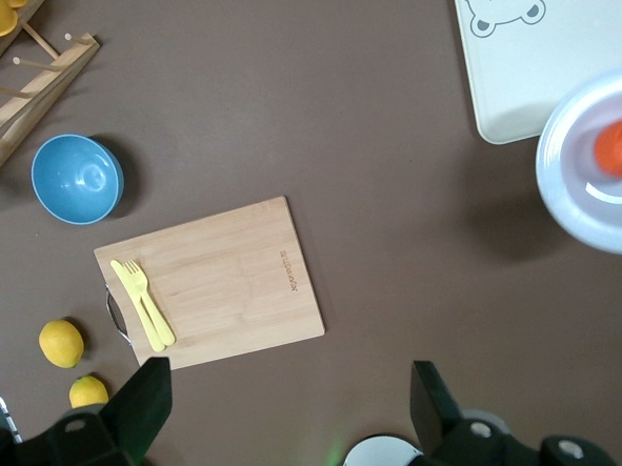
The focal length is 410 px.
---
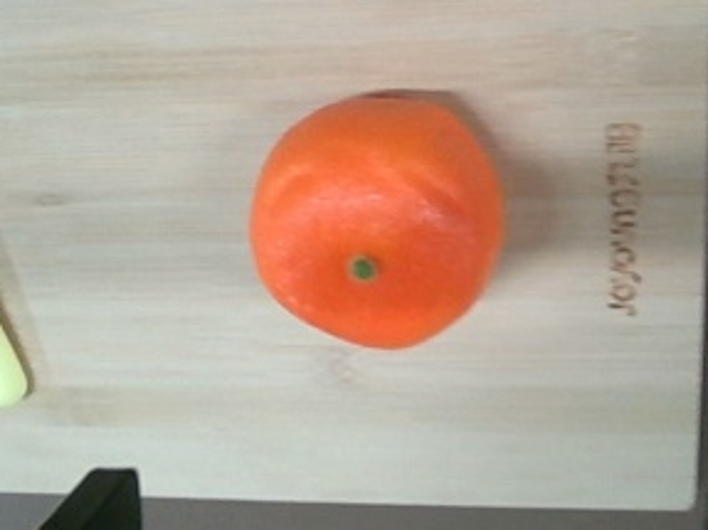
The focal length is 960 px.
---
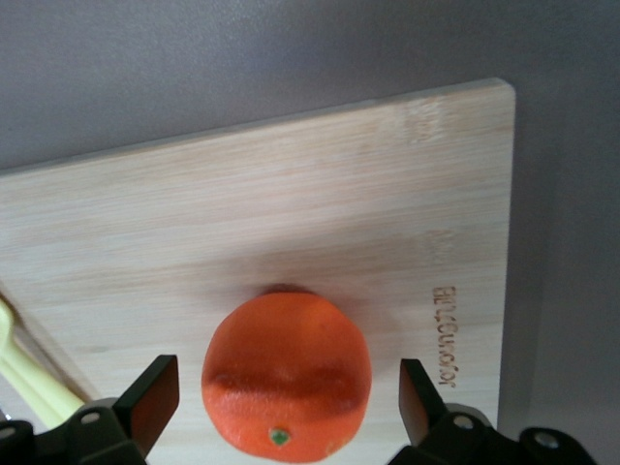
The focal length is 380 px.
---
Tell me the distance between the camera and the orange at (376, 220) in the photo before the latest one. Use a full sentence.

The orange at (376, 220) in the photo before the latest one appears at a camera distance of 0.260 m.

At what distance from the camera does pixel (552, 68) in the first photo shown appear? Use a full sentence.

Pixel (552, 68) in the first photo shown has a depth from the camera of 0.574 m.

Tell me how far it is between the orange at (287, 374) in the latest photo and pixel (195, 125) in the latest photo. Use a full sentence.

A string stretched from the orange at (287, 374) in the latest photo to pixel (195, 125) in the latest photo would measure 0.108 m.

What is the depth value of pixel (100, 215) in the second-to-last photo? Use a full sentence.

From where the picture was taken, pixel (100, 215) in the second-to-last photo is about 0.345 m away.

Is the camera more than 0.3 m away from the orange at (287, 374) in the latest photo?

no

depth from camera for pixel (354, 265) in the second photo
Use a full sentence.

The distance between the lens and pixel (354, 265) in the second photo is 0.267 m.

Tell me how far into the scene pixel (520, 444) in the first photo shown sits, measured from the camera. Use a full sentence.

Pixel (520, 444) in the first photo shown is at a depth of 0.106 m.

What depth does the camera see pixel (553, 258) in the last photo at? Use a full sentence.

The range from the camera to pixel (553, 258) in the last photo is 0.174 m.

